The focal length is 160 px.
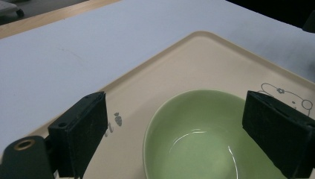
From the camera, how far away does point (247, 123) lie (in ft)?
0.307

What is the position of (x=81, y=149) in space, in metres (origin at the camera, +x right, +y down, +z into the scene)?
(-0.032, 0.025, 0.068)

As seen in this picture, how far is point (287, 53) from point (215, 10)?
0.199 m

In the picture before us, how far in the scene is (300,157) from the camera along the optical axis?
6.3 cm

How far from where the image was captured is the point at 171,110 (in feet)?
0.504

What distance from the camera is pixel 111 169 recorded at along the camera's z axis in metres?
0.165

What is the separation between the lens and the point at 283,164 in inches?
2.77

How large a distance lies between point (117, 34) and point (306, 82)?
13.31 inches

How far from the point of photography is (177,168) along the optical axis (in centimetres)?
16.9

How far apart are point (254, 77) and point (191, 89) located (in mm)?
112

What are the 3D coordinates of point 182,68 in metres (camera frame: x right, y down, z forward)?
(0.042, -0.033, 0.267)

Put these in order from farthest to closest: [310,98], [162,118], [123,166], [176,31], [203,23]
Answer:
[203,23]
[176,31]
[310,98]
[123,166]
[162,118]

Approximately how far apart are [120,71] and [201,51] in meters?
0.154

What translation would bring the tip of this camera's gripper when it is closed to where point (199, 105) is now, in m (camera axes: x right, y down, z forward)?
(0.033, 0.010, 0.053)

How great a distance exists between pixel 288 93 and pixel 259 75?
0.157 ft

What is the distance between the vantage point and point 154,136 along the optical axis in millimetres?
142

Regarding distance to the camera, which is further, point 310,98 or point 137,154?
point 310,98

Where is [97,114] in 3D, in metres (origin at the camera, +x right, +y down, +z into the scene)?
(-0.030, 0.013, 0.080)

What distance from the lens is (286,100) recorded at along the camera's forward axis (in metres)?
0.238

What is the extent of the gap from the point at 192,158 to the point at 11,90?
256 mm

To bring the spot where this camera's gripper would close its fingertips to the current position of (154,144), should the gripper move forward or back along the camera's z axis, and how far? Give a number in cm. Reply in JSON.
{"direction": "forward", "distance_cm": 3.2}

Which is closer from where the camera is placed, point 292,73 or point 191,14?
point 292,73

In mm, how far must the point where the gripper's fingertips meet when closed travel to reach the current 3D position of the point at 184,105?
52

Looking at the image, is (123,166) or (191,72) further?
(191,72)

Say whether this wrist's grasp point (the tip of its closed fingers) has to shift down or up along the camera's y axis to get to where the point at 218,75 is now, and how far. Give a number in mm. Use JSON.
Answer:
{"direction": "up", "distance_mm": 29}

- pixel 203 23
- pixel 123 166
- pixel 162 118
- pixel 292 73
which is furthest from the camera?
pixel 203 23

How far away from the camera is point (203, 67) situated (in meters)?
0.273
